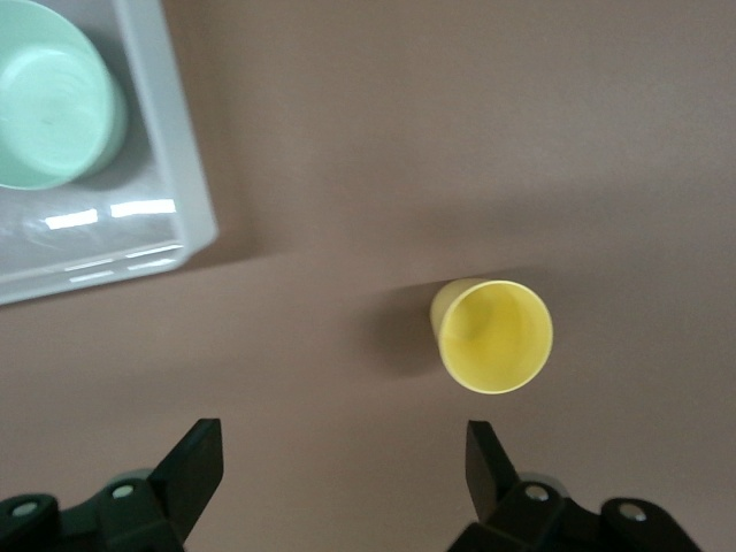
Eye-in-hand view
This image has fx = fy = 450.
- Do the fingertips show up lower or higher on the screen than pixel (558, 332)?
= lower
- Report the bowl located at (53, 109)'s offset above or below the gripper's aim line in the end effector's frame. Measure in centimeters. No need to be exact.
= up 18
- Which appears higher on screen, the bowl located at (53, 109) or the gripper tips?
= the bowl located at (53, 109)
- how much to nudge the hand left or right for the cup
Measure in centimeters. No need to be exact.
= right 11
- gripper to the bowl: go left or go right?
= left
